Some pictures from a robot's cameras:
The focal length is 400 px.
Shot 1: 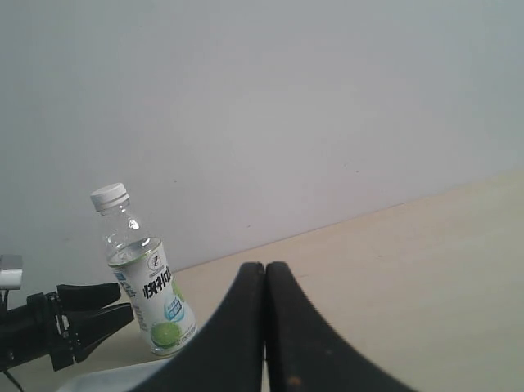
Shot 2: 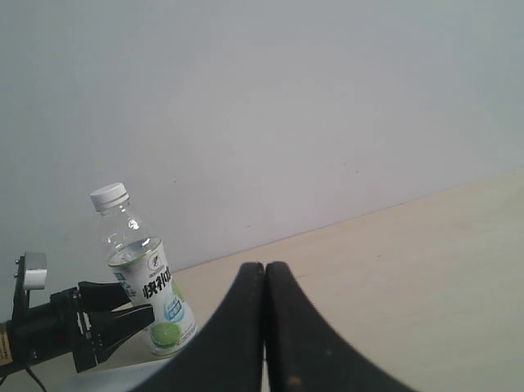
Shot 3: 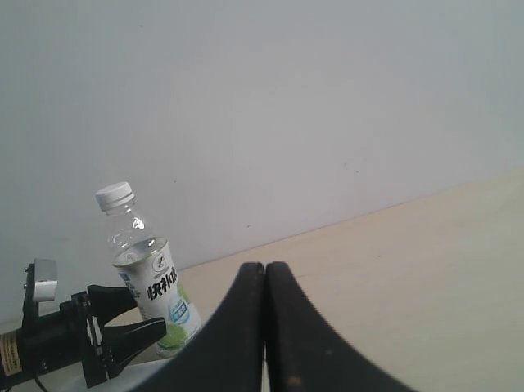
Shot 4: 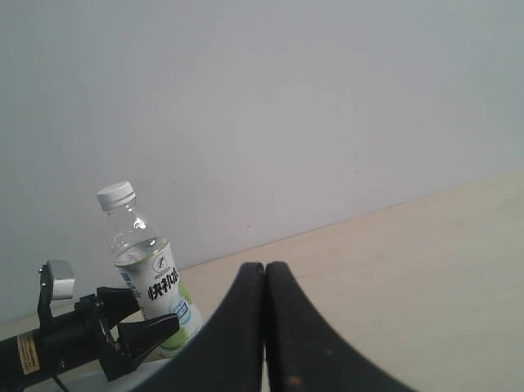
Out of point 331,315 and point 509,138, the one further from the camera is point 509,138.
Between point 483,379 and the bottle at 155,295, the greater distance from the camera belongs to the bottle at 155,295.
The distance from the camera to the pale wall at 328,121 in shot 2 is 642 millimeters.
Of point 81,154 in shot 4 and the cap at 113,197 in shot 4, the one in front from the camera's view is the cap at 113,197 in shot 4.
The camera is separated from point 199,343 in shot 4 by 75 millimeters.
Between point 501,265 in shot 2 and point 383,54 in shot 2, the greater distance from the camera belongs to point 383,54 in shot 2.
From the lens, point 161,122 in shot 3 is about 641 millimeters away.
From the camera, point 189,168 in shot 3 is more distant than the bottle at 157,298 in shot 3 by 195 millimeters.
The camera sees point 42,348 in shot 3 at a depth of 380 millimeters.
